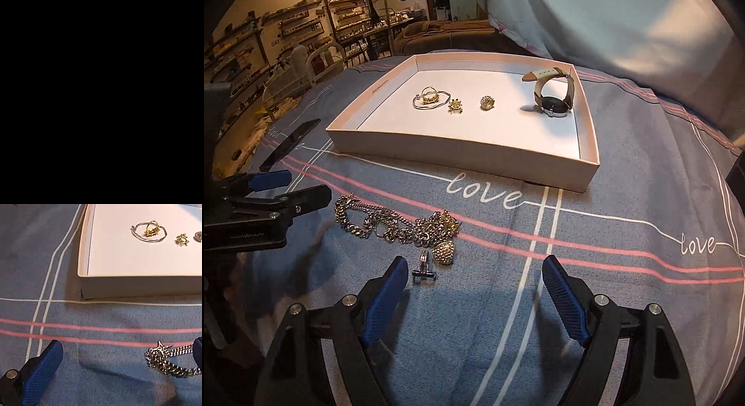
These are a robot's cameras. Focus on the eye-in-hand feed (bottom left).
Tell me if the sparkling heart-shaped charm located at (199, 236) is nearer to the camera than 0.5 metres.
Yes.
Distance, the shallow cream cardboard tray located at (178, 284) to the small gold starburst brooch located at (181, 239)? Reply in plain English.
Taking depth into account, the shallow cream cardboard tray located at (178, 284) and the small gold starburst brooch located at (181, 239) are 0.108 metres apart.
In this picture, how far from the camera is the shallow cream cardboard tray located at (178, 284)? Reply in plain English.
Looking through the camera, the shallow cream cardboard tray located at (178, 284) is about 0.153 metres away.
